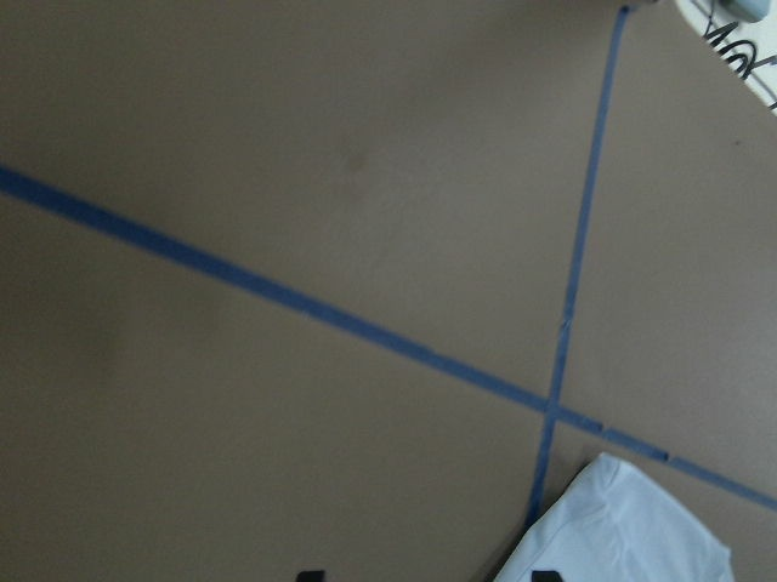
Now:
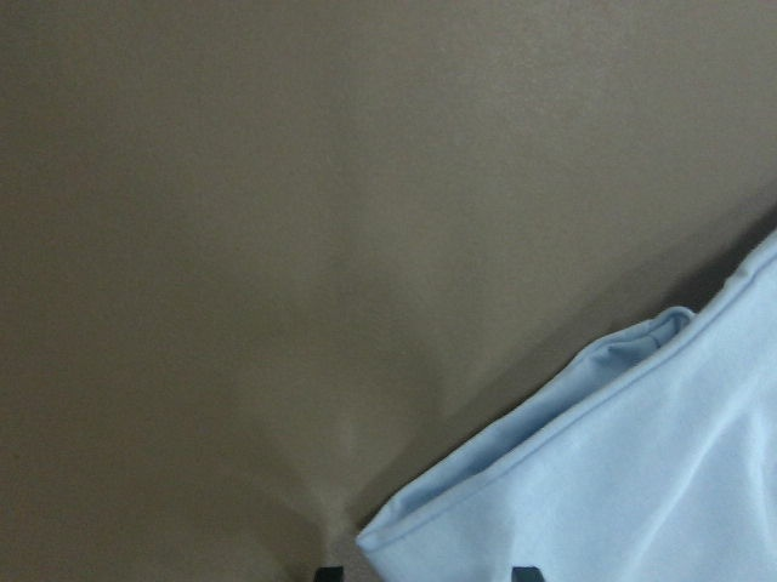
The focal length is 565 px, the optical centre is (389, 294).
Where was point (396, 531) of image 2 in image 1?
out of view
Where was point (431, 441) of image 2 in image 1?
out of view
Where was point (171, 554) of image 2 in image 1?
out of view
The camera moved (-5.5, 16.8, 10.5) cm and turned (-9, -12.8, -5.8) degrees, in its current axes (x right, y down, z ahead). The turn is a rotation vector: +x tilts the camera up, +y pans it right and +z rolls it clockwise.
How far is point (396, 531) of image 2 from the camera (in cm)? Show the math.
In image 1: out of view, so can't triangulate
Depth ≈ 15.5 cm
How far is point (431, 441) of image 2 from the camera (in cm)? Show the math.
In image 1: out of view, so can't triangulate
Depth ≈ 16.6 cm
